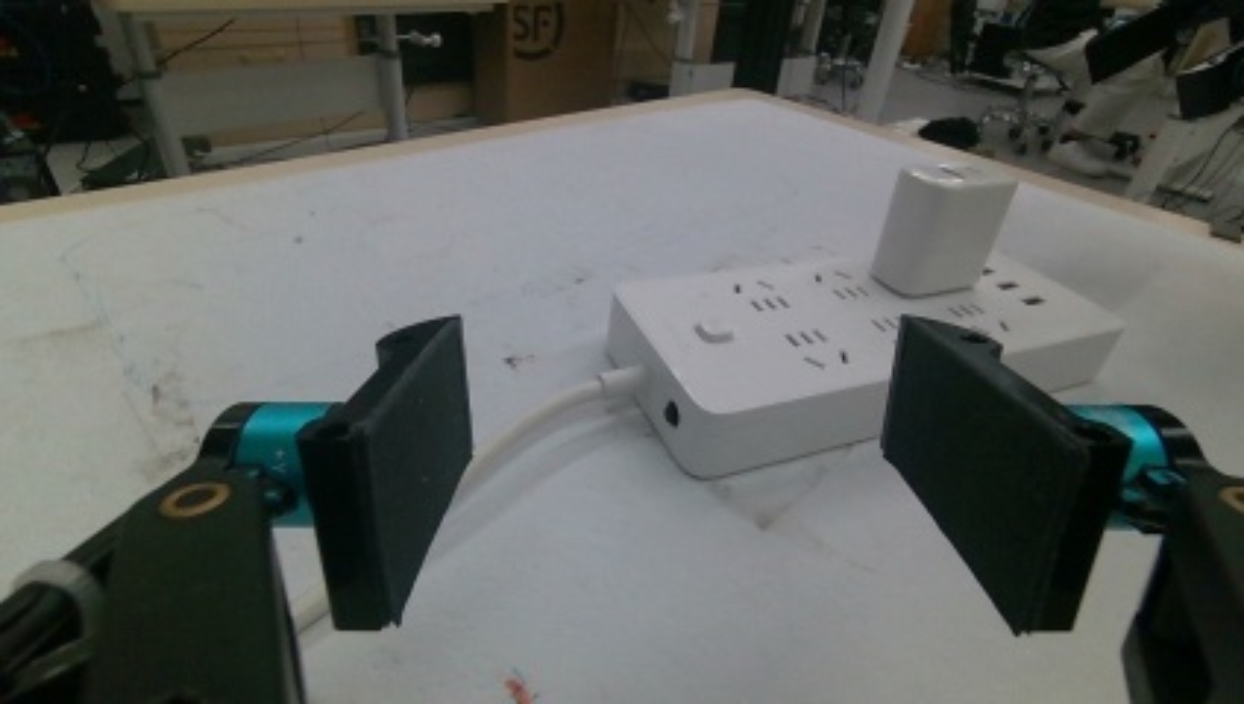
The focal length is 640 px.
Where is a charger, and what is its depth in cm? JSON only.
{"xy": [940, 227], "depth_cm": 25.9}
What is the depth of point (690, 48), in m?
2.22
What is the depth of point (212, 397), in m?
0.23
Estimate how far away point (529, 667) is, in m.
0.16
